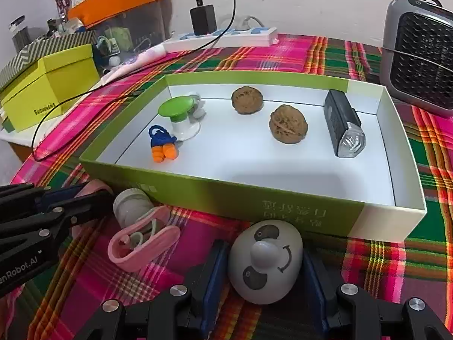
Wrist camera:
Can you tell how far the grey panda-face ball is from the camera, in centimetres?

10.2

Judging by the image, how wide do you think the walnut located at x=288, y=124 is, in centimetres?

3.0

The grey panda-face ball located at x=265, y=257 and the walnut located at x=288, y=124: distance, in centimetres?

10.5

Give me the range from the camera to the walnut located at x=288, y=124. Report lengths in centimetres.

16.9

